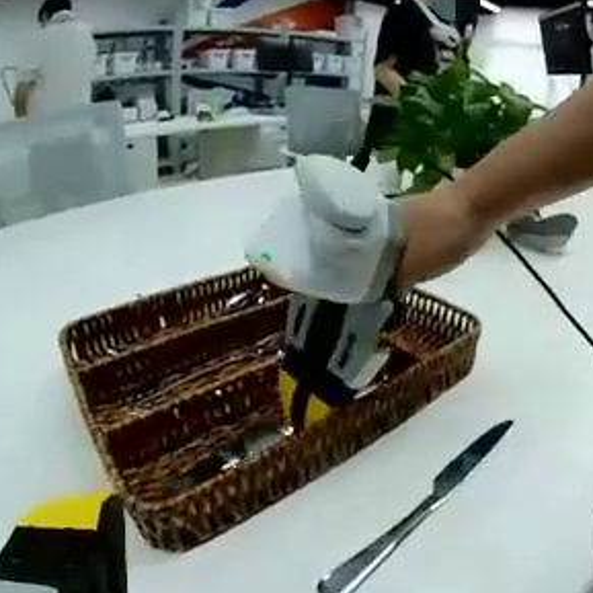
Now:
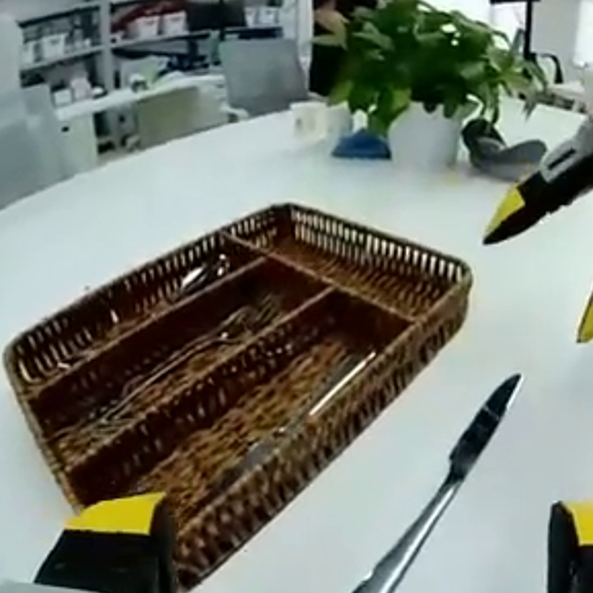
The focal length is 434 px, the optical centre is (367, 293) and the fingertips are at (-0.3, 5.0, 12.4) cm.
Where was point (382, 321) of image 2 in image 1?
[395, 356]
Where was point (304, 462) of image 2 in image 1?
[307, 461]
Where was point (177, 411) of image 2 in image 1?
[207, 405]
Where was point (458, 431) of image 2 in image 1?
[446, 460]
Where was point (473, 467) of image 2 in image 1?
[452, 492]
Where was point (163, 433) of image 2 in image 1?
[191, 421]
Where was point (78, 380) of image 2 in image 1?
[124, 367]
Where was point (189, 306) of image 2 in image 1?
[230, 322]
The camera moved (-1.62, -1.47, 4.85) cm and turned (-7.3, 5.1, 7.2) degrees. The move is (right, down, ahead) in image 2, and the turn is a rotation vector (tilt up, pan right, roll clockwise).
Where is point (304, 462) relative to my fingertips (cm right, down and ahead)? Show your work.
In image 1: (307, 461)
Lens distortion: small
With the camera's turn undone = (307, 461) rotated by (7.3, -5.1, -7.2) degrees = (288, 410)
Disparity in y = 410 - 462 = -52 px
Pixels from centre = 410 - 293 = 117 px
Depth = (focal length * move down - pixels from centre * move ahead) / disparity = (434 * (-1.47) - 117 * 4.85) / (-52) = (-637.98 - 567.45) / (-52) = -1205.43 / (-52) = 23.2 cm
Right of the camera ~ -3.5 cm
Down from the camera ~ 9.6 cm
Offset = (right, down, depth) - fingertips = (-3.5, 9.6, 23.2) - (-0.3, 5.0, 12.4) = (-3.2, 4.6, 10.8) cm
Between the fingers? no
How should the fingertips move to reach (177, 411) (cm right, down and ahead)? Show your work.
In image 1: (207, 405)
Lens distortion: large, but it mostly cancels out here
With the camera's turn undone = (207, 405) rotated by (7.3, -5.1, -7.2) degrees = (179, 372)
Disparity in y = 372 - 411 = -39 px
Pixels from centre = 372 - 293 = 79 px
Depth = (focal length * move down - pixels from centre * move ahead) / disparity = (434 * (-1.47) - 79 * 4.85) / (-39) = (-637.98 - 383.15) / (-39) = -1021.13 / (-39) = 26.2 cm
Right of the camera ~ -12.6 cm
Down from the camera ~ 7.8 cm
Offset = (right, down, depth) - fingertips = (-12.6, 7.8, 26.2) - (-0.3, 5.0, 12.4) = (-12.3, 2.8, 13.8) cm
Between the fingers? no
